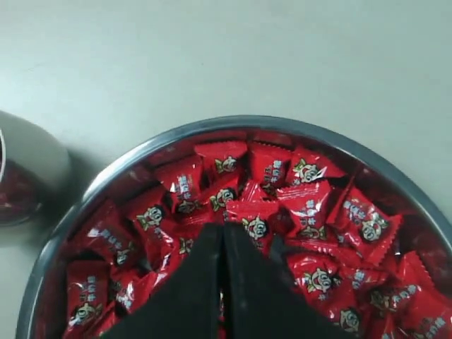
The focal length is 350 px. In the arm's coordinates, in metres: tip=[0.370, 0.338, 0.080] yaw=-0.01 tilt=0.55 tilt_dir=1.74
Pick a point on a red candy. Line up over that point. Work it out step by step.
Red candy: at (309, 166)
Where the gripper would land: (237, 234)
Gap right in the picture ≈ 0.042 m
Gap up in the picture ≈ 0.039 m
Picture right, in the arm's axes = (cos(yaw), sin(yaw)) = (cos(-0.01), sin(-0.01)) = (1.000, -0.010)
Picture up, in the arm's axes = (-sin(yaw), cos(yaw)) = (0.010, 1.000)
Move = gap right · picture right + gap up · picture up = 0.042 · (1.000, -0.010) + 0.039 · (0.010, 1.000) = (0.042, 0.039) m
Target = tip + move = (0.370, 0.338) + (0.042, 0.039) = (0.412, 0.377) m
Length of the move = √(0.042² + 0.039²) = 0.057 m
Lined up before moving (within 0.02 m)? 0.057 ≥ 0.02, so no
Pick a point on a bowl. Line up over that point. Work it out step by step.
Bowl: at (426, 231)
Where the gripper would land: (237, 234)
Gap right in the picture ≈ 0.098 m
Gap up in the picture ≈ 0.005 m
Picture right, in the arm's axes = (cos(yaw), sin(yaw)) = (cos(-0.01), sin(-0.01)) = (1.000, -0.010)
Picture up, in the arm's axes = (-sin(yaw), cos(yaw)) = (0.010, 1.000)
Move = gap right · picture right + gap up · picture up = 0.098 · (1.000, -0.010) + 0.005 · (0.010, 1.000) = (0.098, 0.004) m
Target = tip + move = (0.370, 0.338) + (0.098, 0.004) = (0.468, 0.342) m
Length of the move = √(0.098² + 0.004²) = 0.098 m
Lined up before moving (within 0.02 m)? 0.098 ≥ 0.02, so no
